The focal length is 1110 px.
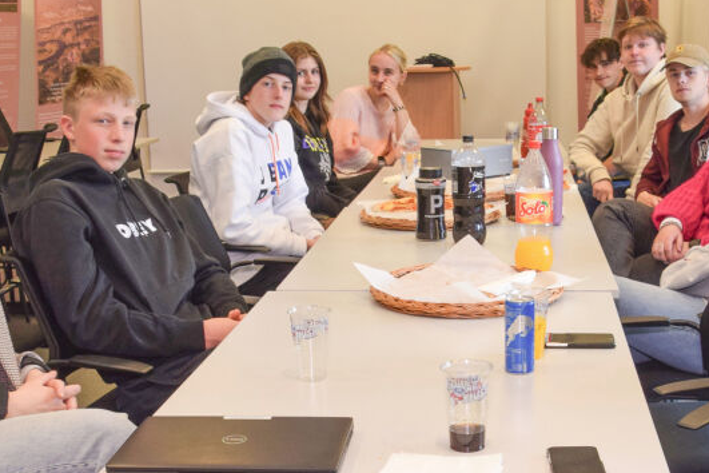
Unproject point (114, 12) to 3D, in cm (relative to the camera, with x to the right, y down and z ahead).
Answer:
(-179, -167, 855)

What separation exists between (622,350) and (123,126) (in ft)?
4.86

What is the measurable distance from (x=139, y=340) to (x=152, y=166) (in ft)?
19.8

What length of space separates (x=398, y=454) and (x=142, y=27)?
24.1 ft

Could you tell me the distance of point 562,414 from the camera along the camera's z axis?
174 centimetres

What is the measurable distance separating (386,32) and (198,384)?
21.9 feet

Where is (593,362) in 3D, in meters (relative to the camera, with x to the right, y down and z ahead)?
(0.44, 0.23, 2.01)

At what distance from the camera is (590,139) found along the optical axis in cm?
554

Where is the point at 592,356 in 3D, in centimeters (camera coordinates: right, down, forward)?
(45, 22, 205)

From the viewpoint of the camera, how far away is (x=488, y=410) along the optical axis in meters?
1.77

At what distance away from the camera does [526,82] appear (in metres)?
8.34

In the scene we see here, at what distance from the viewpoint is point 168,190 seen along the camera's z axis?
8488 mm

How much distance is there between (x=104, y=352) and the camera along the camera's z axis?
2.69 m

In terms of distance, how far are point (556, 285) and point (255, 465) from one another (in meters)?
1.14

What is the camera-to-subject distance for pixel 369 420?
1747 mm

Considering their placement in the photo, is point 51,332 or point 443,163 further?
point 443,163

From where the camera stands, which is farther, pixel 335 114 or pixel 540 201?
pixel 335 114

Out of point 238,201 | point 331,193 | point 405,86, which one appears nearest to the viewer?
point 238,201

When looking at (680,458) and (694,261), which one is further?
(694,261)

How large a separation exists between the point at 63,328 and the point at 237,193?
123 centimetres

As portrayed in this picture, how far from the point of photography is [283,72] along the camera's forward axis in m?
3.95

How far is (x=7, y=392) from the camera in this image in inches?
82.5

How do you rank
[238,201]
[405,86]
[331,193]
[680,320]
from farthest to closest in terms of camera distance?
[405,86] → [331,193] → [238,201] → [680,320]
